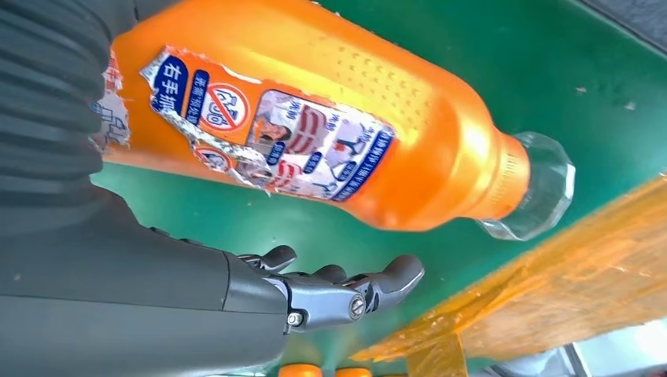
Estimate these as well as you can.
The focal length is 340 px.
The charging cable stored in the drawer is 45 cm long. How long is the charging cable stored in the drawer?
The charging cable is 45 cm long.

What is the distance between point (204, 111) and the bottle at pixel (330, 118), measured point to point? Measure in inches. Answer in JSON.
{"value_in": 1.7}

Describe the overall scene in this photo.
A dark grey robotic hand is positioned over a green surface, next to a large orange bottle with a clear cap and a torn, peeling label. A wooden-looking strip wrapped in shiny tape runs along the lower right. Parts of small orange objects show at the bottom edge.

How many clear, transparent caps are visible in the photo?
There is one clear cap.

